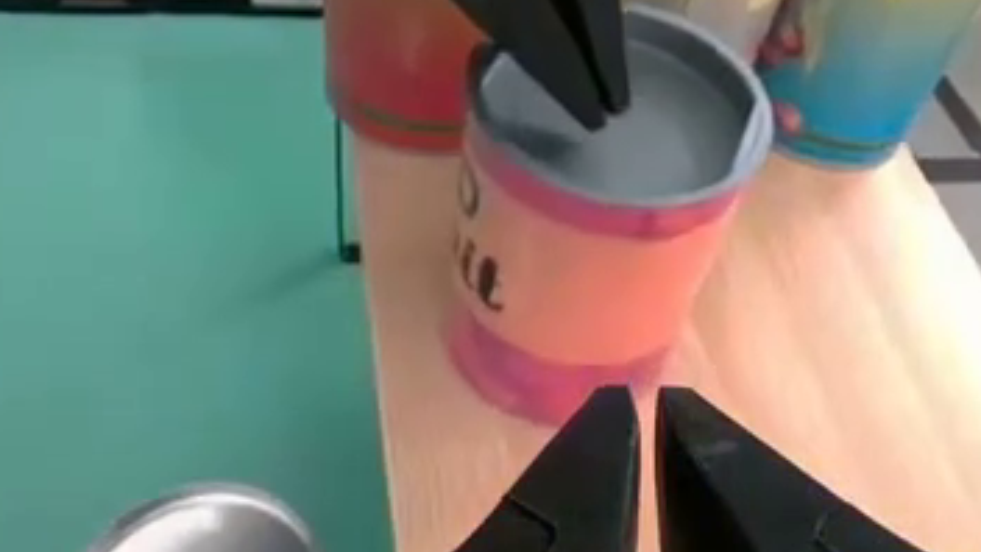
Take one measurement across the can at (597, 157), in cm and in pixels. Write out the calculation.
Real size ≈ 10.0 cm
Edges: (482, 395), (667, 14)
Apparent size = √((667 - 482)² + (395 - 14)²) = 424 px
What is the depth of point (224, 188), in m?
0.446
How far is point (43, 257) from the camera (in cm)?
40.3
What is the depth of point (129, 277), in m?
0.405
